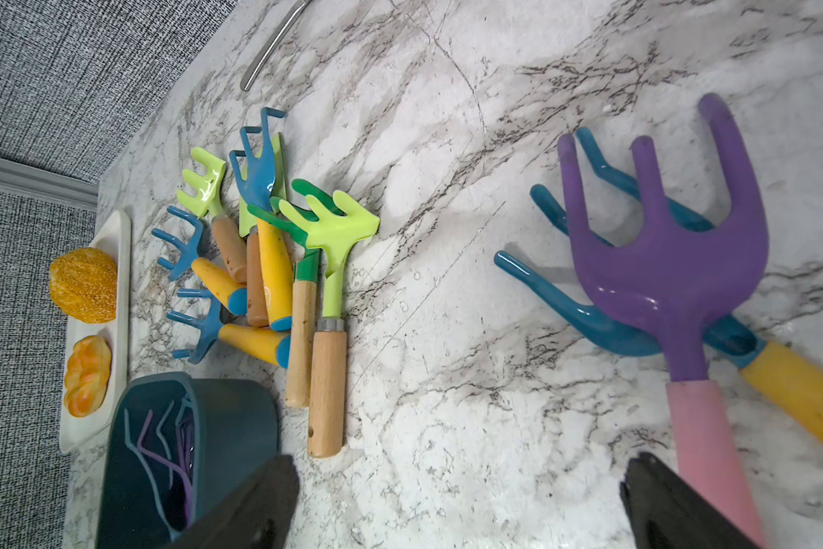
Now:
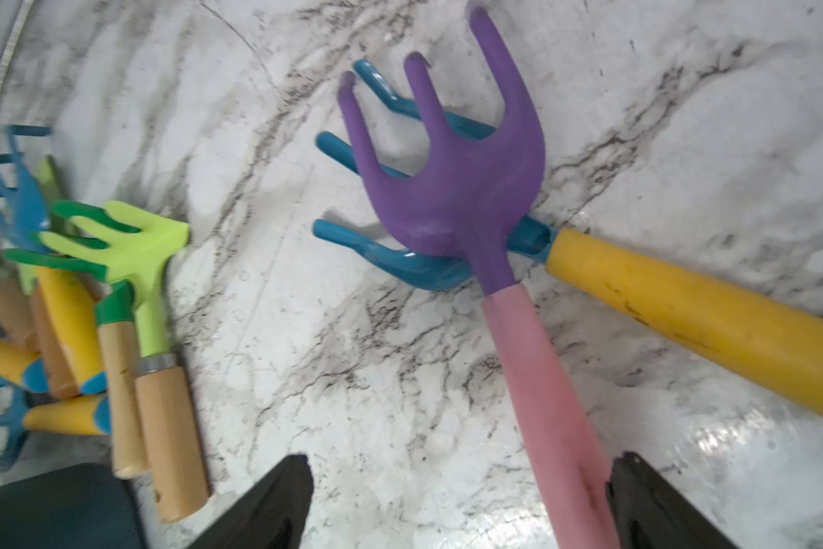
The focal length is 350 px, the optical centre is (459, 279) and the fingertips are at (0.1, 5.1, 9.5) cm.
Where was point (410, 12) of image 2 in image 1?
[636, 91]
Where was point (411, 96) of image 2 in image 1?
[626, 170]
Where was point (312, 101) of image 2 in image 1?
[517, 146]
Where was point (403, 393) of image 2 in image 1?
[543, 428]
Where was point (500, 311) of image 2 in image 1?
[690, 401]
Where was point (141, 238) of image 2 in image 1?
[342, 220]
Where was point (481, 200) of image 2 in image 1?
[688, 289]
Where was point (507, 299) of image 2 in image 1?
[699, 392]
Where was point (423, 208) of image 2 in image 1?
[624, 278]
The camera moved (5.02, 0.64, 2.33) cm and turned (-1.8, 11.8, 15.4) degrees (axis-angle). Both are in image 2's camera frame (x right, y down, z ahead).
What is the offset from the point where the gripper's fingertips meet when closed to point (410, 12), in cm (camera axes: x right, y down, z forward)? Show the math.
Same point in image 1: (636, 91)
Lens distortion: small
With the camera's turn undone = (636, 91) rotated by (1.8, -11.8, -15.4) degrees = (503, 60)
Disparity in x = 503 - 410 = 93 px
Pixels from centre = 503 - 459 = 44 px
Depth = (focal length * move right - pixels from centre * move ahead) / disparity = (350 * 5.02 - 44 * 2.33) / 93 = (1757 - 102.52) / 93 = 1654.48 / 93 = 17.8 cm
Right of the camera ~ -2.5 cm
Down from the camera ~ -12.7 cm
Offset = (right, down, depth) - fingertips = (-2.5, -12.7, 17.8) - (0.1, 5.1, 9.5) = (-2.6, -17.8, 8.3) cm
Is that point where the fingertips would close? no
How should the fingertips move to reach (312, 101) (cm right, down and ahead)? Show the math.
Same point in image 1: (517, 146)
Lens distortion: small
With the camera's turn undone = (517, 146) rotated by (1.8, -11.8, -15.4) degrees = (406, 133)
Disparity in x = 406 - 312 = 94 px
Pixels from centre = 406 - 459 = -53 px
Depth = (focal length * move right - pixels from centre * move ahead) / disparity = (350 * 5.02 - (-53) * 2.33) / 94 = (1757 - (-123.49)) / 94 = 1880.49 / 94 = 20.0 cm
Right of the camera ~ -8.4 cm
Down from the camera ~ -9.5 cm
Offset = (right, down, depth) - fingertips = (-8.4, -9.5, 20.0) - (0.1, 5.1, 9.5) = (-8.5, -14.6, 10.5) cm
Is that point where the fingertips would close? no
